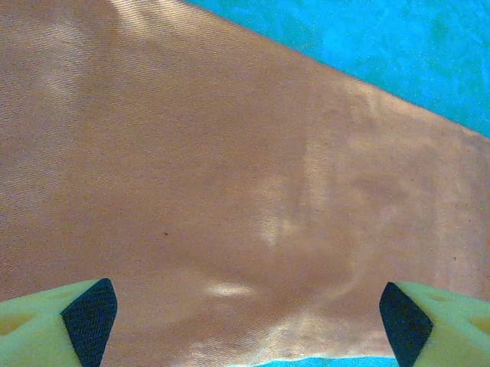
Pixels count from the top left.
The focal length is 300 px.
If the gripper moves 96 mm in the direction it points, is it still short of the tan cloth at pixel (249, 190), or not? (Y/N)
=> Y
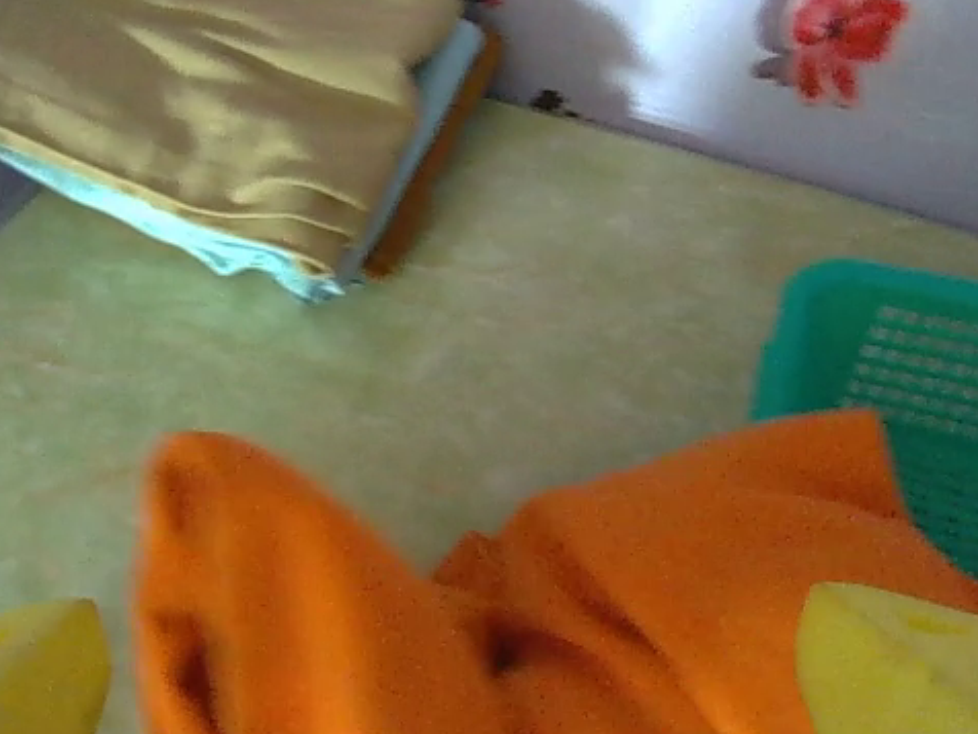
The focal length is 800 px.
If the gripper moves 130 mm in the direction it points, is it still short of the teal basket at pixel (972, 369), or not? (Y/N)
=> Y
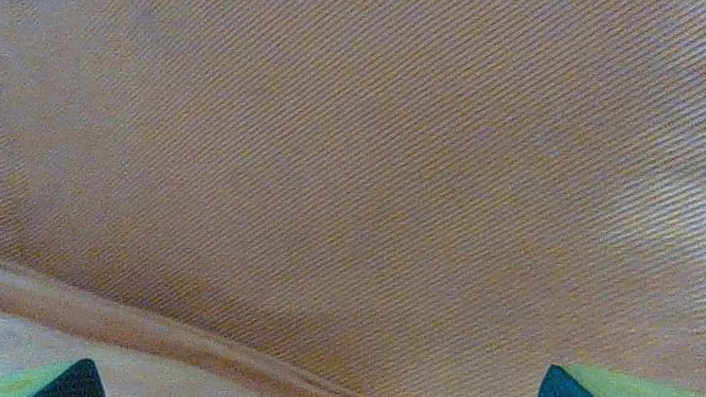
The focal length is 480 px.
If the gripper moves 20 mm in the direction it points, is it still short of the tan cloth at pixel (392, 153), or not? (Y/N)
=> Y
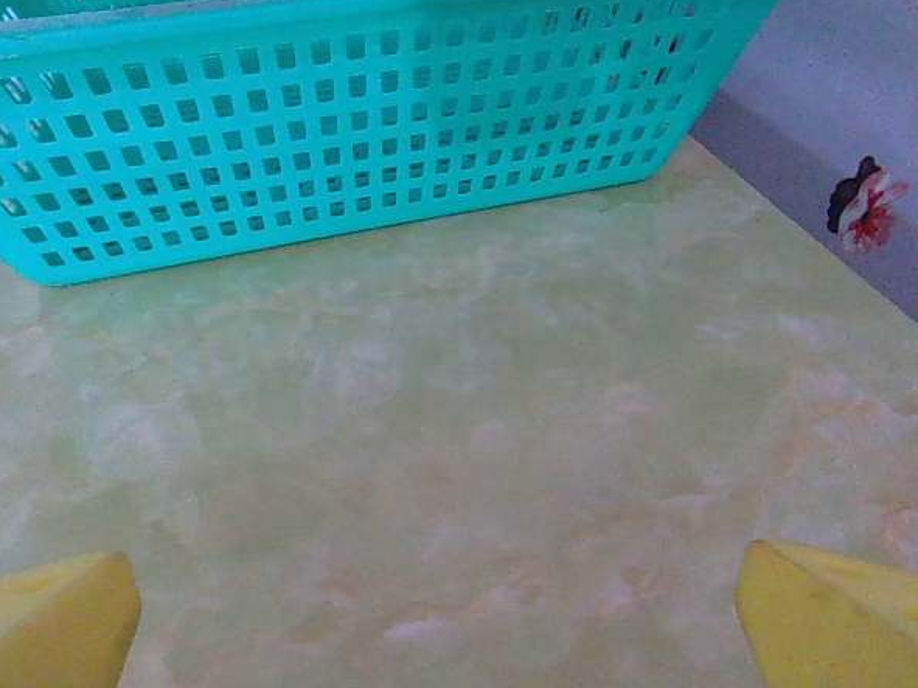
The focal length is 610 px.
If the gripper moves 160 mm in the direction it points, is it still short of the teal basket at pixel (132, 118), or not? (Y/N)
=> N
